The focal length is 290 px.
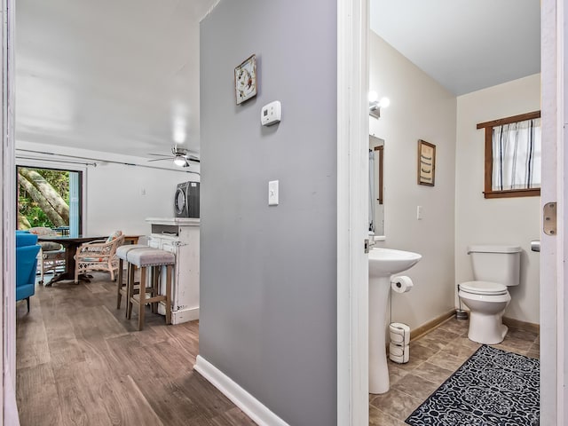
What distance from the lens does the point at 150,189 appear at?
258 inches

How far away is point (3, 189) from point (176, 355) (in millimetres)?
1702

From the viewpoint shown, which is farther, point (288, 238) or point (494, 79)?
point (494, 79)

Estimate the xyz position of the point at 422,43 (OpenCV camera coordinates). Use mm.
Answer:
(1066, -1304, 2229)

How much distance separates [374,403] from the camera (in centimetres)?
161

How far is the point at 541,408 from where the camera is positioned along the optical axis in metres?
0.58

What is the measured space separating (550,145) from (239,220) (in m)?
1.33

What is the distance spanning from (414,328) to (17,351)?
310 centimetres

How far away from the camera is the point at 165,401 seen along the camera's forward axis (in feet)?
5.24

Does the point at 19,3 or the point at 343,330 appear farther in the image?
the point at 19,3

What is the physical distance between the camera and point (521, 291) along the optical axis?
274 cm

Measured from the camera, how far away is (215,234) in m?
1.86

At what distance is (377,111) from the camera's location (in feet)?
7.05

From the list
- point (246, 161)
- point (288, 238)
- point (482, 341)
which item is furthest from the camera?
point (482, 341)

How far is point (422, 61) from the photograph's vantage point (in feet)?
8.13

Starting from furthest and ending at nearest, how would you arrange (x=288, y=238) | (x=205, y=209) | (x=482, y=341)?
(x=482, y=341) > (x=205, y=209) > (x=288, y=238)

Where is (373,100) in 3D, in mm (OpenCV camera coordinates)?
(644, -811, 2098)

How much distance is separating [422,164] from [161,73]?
2591mm

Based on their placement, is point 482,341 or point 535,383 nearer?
point 535,383

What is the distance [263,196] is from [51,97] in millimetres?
3384

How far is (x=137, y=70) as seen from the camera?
9.02 feet

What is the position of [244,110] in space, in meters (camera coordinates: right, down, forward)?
(-0.22, -0.57, 1.62)

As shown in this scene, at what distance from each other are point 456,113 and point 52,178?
26.6 ft
